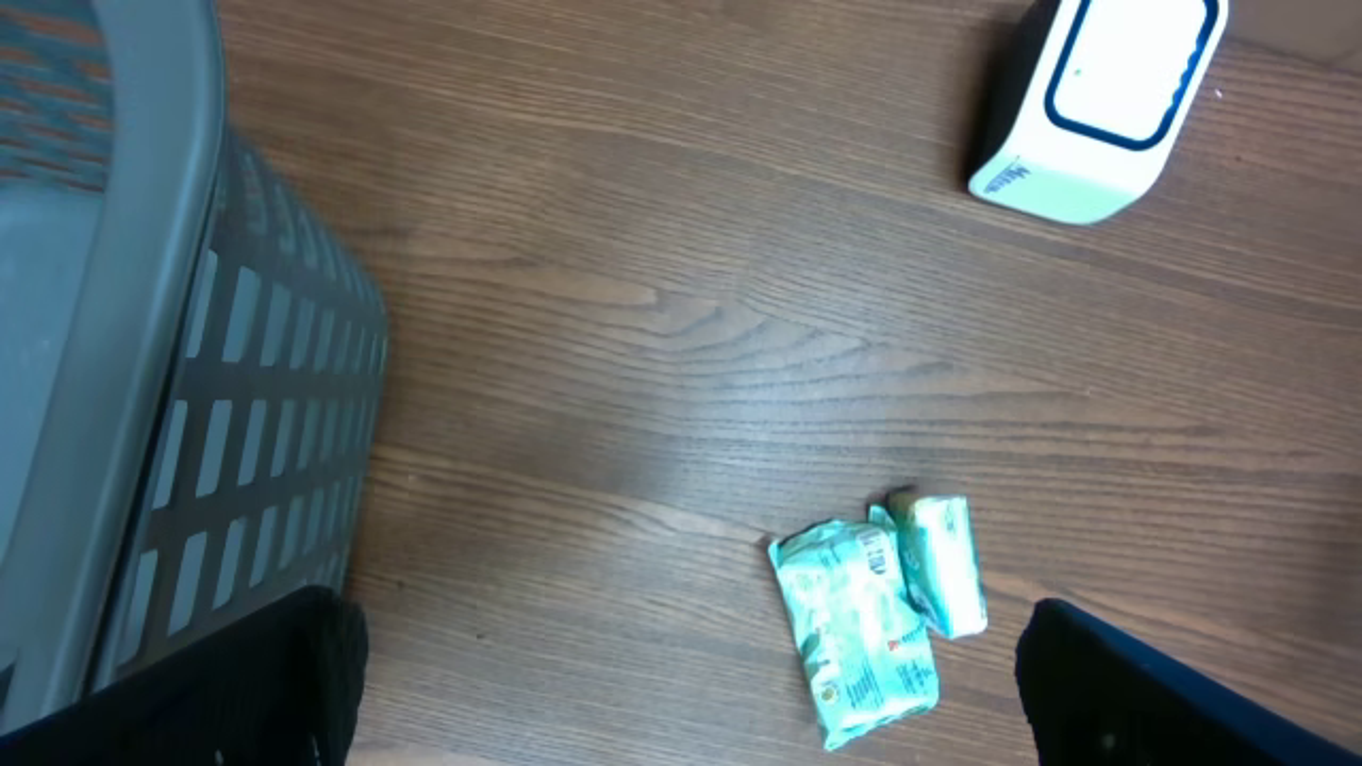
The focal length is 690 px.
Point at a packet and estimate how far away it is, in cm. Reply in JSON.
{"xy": [862, 645], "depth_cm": 38.5}
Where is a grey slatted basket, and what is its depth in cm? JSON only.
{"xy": [239, 481], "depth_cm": 20.2}
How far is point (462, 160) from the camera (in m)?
0.401
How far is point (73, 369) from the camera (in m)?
0.133
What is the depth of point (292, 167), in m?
0.391
